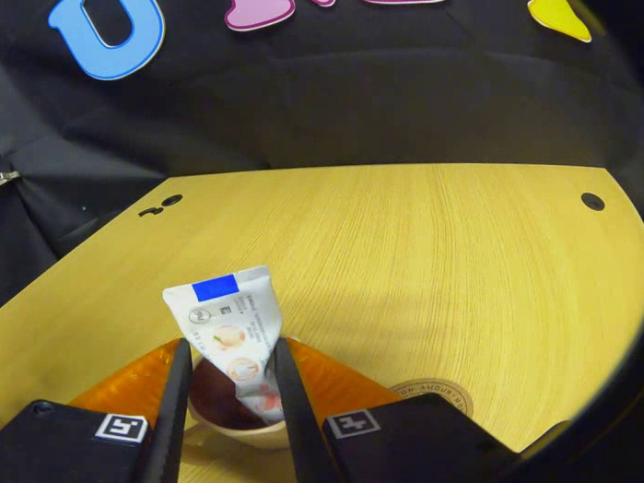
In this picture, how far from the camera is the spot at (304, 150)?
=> I'd say 549 mm.
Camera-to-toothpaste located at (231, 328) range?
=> Somewhere near 120 mm.
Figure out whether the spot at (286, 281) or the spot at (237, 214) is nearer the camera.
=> The spot at (286, 281) is the nearer one.
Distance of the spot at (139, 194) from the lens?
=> 640 mm, roughly.
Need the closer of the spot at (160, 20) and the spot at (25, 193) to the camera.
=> The spot at (160, 20), I think.
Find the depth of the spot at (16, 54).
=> I'd estimate 308 mm.
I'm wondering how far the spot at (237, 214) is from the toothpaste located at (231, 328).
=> That's roughly 372 mm.
